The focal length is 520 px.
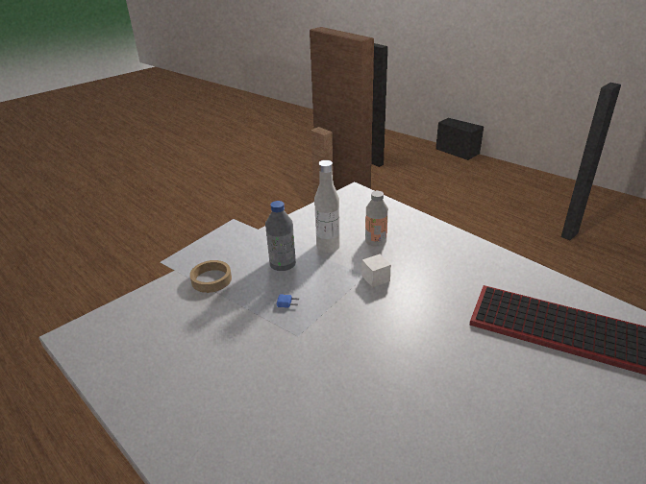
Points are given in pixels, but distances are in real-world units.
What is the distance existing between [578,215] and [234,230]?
1948 mm

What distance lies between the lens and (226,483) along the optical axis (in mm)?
809

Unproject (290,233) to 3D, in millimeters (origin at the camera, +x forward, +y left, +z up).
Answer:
(1207, 74, 19)

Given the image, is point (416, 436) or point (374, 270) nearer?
point (416, 436)

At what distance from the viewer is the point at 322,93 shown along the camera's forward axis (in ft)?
8.607

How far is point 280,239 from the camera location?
1.199 m

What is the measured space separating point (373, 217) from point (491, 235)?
1.657 meters

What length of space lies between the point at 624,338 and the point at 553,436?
292mm

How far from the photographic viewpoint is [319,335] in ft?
3.497

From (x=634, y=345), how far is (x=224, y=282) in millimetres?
860

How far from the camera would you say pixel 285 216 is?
1190 mm

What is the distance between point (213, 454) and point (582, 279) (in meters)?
2.100

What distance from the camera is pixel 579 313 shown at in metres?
1.067

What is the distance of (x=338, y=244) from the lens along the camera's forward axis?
1314mm

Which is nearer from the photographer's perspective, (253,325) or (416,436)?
(416,436)

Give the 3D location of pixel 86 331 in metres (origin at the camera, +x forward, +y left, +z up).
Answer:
(1.101, 0.490, -0.186)

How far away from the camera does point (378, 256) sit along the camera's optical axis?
47.36 inches

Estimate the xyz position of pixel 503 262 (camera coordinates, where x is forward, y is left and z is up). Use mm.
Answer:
(1249, -436, -50)

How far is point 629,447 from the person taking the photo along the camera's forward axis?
32.61 inches

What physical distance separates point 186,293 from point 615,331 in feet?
2.988
